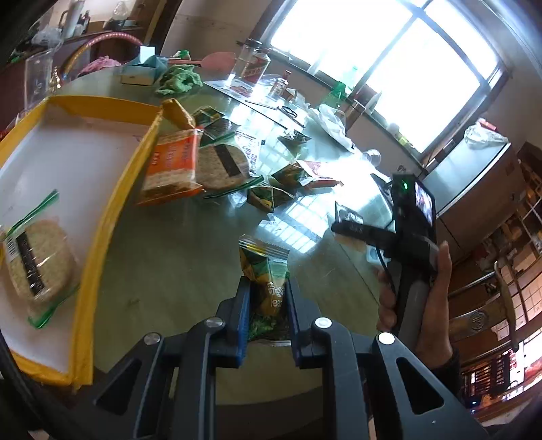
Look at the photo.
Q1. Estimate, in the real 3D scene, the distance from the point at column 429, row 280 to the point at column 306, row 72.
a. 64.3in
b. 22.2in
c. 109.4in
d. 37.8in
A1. a.

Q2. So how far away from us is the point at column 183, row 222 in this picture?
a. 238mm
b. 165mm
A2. a.

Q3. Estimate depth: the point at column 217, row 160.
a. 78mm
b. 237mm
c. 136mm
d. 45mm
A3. b.

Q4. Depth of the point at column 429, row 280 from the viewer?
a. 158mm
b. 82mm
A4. a.

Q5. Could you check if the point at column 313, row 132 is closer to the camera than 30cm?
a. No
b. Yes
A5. a.

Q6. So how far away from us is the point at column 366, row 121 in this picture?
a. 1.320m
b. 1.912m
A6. a.

